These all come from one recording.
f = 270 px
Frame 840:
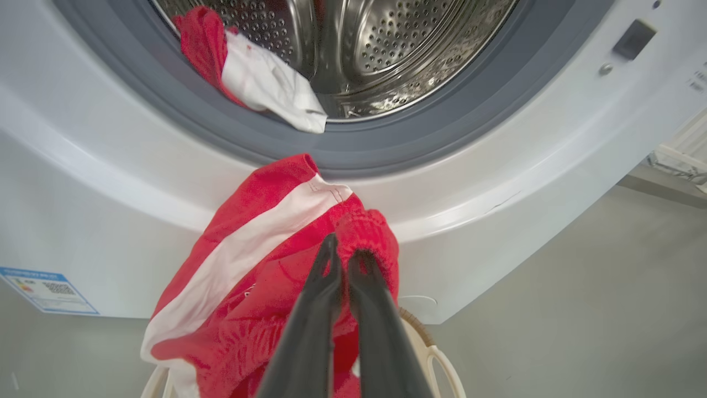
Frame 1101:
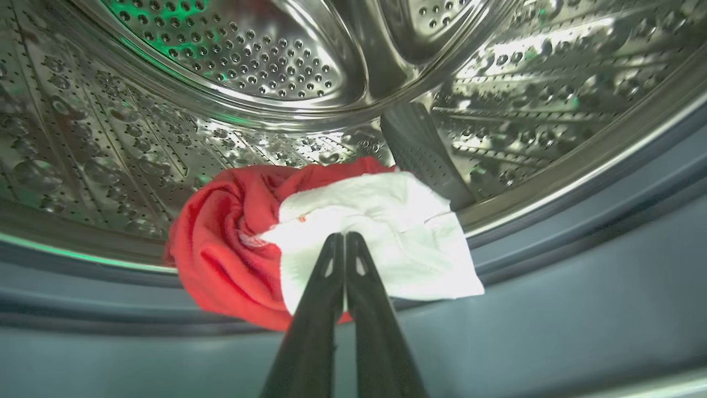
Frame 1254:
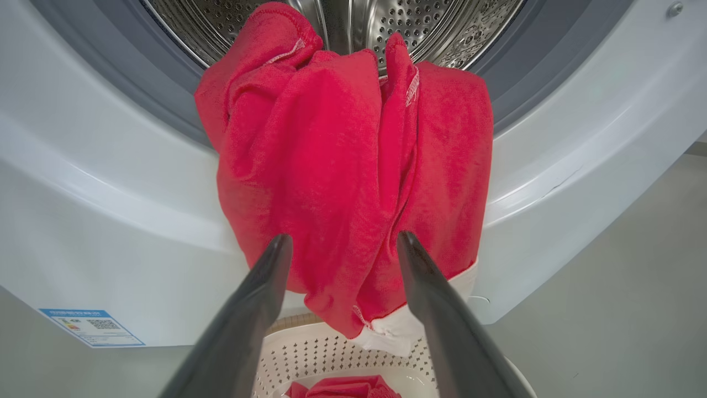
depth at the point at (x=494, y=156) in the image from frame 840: 0.221 metres.
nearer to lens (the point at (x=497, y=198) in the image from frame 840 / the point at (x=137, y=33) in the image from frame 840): The point at (x=137, y=33) in the image from frame 840.
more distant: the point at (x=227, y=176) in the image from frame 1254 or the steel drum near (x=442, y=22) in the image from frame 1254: The steel drum near (x=442, y=22) in the image from frame 1254.
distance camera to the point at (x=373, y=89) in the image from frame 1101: 0.326 metres.
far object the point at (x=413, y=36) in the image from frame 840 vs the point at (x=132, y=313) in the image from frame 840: The point at (x=413, y=36) in the image from frame 840.
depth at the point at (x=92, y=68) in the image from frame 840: 0.142 metres.
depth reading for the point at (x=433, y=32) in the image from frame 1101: 0.280 metres.
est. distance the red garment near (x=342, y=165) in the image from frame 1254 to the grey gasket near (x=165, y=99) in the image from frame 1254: 0.118 metres.
